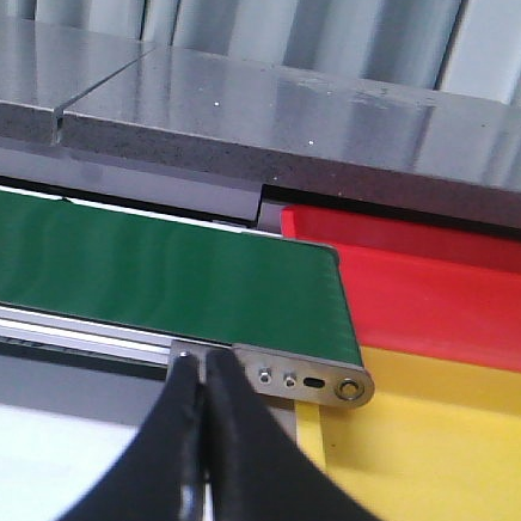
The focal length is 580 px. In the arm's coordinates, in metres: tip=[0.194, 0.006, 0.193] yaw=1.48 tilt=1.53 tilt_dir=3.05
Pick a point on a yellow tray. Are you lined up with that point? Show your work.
Yellow tray: at (454, 443)
Spot straight below the gripper: below the image
Gap right in the image ≈ 0.169 m
Gap up in the image ≈ 0.198 m
Image right, in the arm's axes = (cos(yaw), sin(yaw)) = (cos(1.48), sin(1.48)) = (0.091, 0.996)
Image up, in the arm's axes = (-sin(yaw), cos(yaw)) = (-0.996, 0.091)
Move = gap right × image right + gap up × image up = 0.169 × (0.091, 0.996) + 0.198 × (-0.996, 0.091) = (-0.182, 0.186) m
Target = tip + move = (0.194, 0.006) + (-0.182, 0.186) = (0.012, 0.192) m
Length of the move = √((-0.182)² + 0.186²) = 0.260 m
Lined up (within 0.02 m)? 0.260 ≥ 0.02, so no
